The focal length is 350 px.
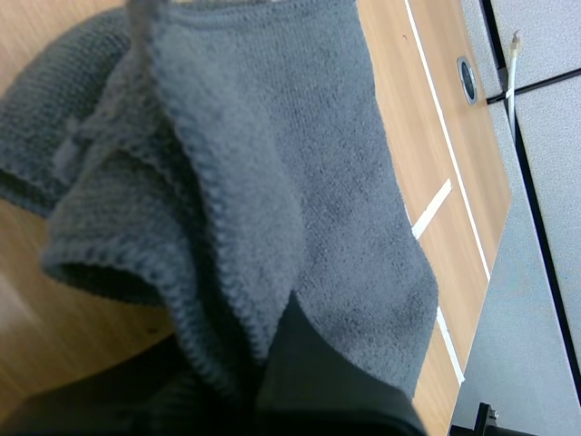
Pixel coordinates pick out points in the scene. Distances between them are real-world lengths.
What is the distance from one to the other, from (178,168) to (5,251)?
0.049m

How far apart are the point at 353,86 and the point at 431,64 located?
0.255m

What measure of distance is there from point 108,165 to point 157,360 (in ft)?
0.156

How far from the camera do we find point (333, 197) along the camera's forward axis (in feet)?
0.547

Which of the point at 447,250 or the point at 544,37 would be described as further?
the point at 544,37

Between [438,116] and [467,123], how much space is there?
12.4 centimetres

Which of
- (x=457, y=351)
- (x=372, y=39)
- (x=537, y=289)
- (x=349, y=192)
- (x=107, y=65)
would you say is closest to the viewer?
(x=107, y=65)

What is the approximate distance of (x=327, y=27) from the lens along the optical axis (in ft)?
0.530

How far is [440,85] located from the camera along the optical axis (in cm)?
39.4

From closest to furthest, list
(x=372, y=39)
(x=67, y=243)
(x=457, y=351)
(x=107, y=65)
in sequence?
1. (x=67, y=243)
2. (x=107, y=65)
3. (x=372, y=39)
4. (x=457, y=351)

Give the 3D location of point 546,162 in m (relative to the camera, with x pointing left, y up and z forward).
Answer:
(-0.421, 0.091, 0.590)

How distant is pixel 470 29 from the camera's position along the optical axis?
1.822 ft

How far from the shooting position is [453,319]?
1.046 ft

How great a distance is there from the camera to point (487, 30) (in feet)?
1.789

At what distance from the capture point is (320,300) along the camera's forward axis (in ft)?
0.493

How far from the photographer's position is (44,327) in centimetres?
9.2

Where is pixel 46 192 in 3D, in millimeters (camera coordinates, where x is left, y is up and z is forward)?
(64, 6, 89)

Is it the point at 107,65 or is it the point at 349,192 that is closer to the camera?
the point at 107,65

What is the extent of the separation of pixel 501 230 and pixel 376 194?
417mm

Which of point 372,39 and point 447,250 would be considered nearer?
point 372,39

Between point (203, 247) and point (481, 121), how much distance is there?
1.828ft

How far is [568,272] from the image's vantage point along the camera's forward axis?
651 mm

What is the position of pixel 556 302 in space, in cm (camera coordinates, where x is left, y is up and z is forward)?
(-50.9, -16.9, 68.4)
